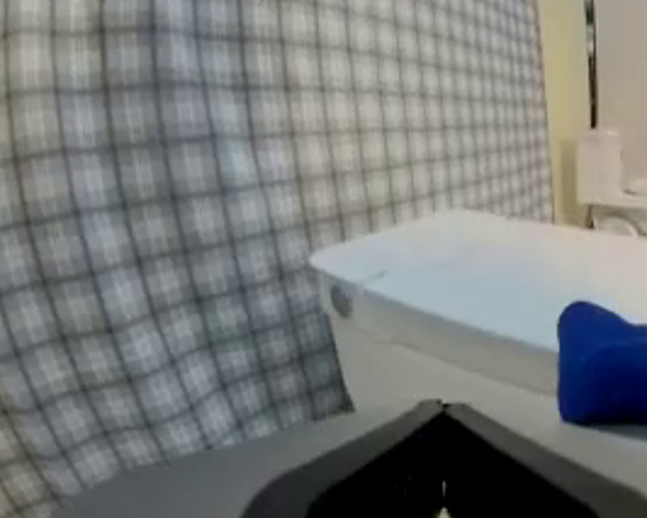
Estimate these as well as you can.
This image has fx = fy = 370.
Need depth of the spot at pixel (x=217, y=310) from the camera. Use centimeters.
59.7 cm
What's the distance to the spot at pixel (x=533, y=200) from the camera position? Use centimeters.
115.2 cm
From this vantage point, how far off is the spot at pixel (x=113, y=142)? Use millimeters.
475 mm
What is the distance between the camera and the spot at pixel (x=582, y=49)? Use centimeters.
132.2 cm
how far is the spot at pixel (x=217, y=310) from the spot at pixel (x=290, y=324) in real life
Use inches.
5.2 in
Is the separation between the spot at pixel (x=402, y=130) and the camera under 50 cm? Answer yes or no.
No
